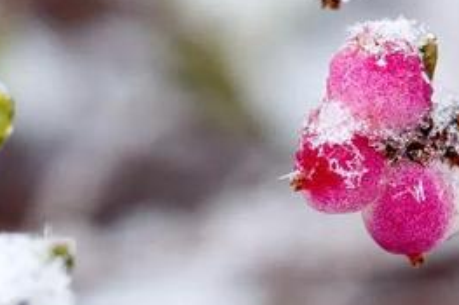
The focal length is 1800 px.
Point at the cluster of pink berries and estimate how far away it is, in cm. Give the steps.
Location: (367, 133)
Opposite edges: (355, 28), (417, 264)
Apparent size = √((417 − 355)² + (264 − 28)²) = 244 px
Actual size ≈ 2.2 cm
Depth = focal length × actual size ÷ apparent size = 1800 × 2.2 ÷ 244 = 16.2 cm
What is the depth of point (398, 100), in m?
0.161
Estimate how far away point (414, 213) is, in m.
0.162
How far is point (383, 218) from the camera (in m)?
0.163
